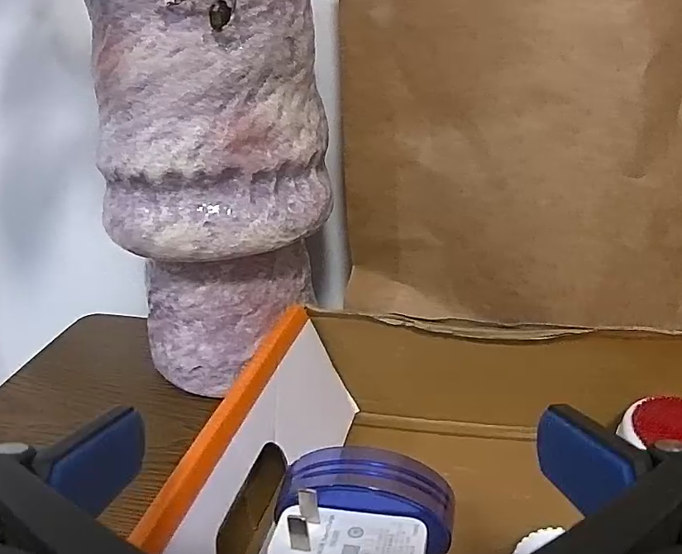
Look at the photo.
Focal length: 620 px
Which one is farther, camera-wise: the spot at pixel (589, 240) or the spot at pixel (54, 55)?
spot at pixel (54, 55)
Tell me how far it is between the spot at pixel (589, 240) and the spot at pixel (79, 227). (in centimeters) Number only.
38.3
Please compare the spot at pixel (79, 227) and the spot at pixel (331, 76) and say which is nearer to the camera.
spot at pixel (331, 76)
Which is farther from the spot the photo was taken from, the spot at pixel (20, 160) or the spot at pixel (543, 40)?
spot at pixel (20, 160)
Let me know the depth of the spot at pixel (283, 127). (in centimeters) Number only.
30.0
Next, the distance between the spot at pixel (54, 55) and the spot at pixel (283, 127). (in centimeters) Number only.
24.4
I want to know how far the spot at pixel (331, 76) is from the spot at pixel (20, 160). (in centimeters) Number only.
28.2
